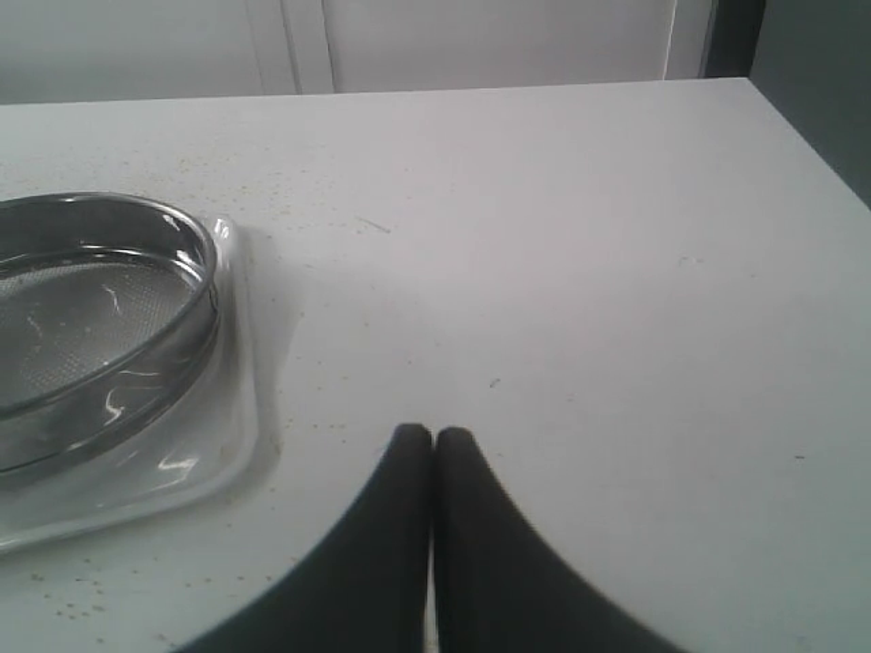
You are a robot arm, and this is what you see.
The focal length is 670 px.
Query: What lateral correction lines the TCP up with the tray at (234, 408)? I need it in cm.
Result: 10 left
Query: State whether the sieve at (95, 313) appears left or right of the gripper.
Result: left
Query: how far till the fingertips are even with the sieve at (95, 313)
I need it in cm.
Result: 27
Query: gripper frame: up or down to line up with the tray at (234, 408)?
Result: down
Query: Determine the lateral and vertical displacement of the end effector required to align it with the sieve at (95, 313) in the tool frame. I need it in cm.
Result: 19 left; 7 down
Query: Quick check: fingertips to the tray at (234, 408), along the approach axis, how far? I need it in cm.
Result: 21
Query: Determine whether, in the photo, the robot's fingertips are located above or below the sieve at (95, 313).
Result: below
